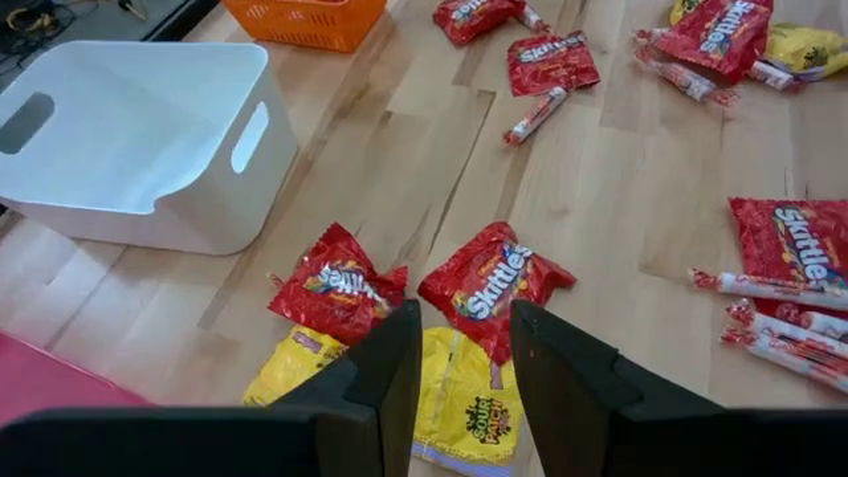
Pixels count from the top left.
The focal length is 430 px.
Q: Which way, left or right, should the white bin @ x=149, y=145 be pushed, as seen from the camera, to bring it to the middle of the picture?
A: Right
Q: If the yellow packet @ x=308, y=350 and the red candy packet @ x=493, y=273 swapped places, which one would move leftward in the picture, the red candy packet @ x=493, y=273 or the yellow packet @ x=308, y=350?
A: The red candy packet
Q: If you had to point to where the white bin @ x=149, y=145 is, would you point right or left of centre?
A: Left
Q: In a depth image where larger numbers mean farther from the camera, which would have the smaller value, the yellow packet @ x=308, y=350 or the red sweet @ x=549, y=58?
A: The yellow packet
Q: If a robot that mixes up left and right were told to grab the one on the left in this view, which of the yellow packet @ x=308, y=350 or the red candy packet @ x=493, y=273 would it grab?
A: The red candy packet
